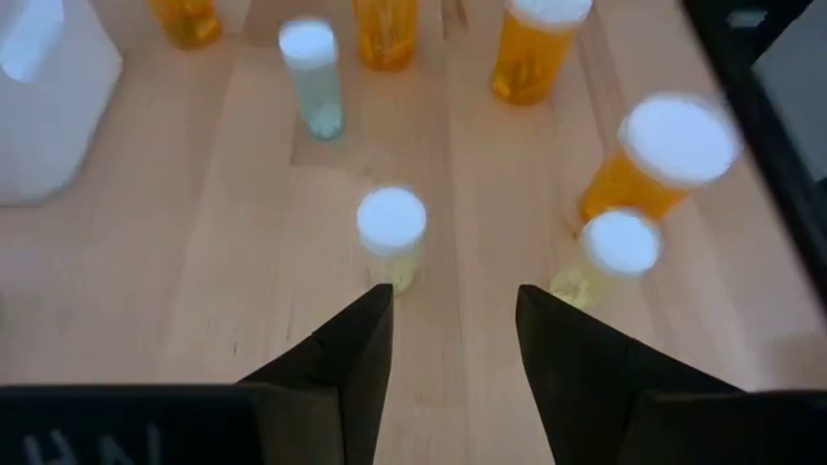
Q1. If the white cap located at [392, 217] were packed so it is in the same image column as the yellowish bottle located at [618, 256], would that mean pushing it right?
A1. Yes

Q2. After rotating the frame by 180°, which direction from the white cap located at [392, 217], left or right, would you look to find the yellowish bottle located at [618, 256]?
A2. Left

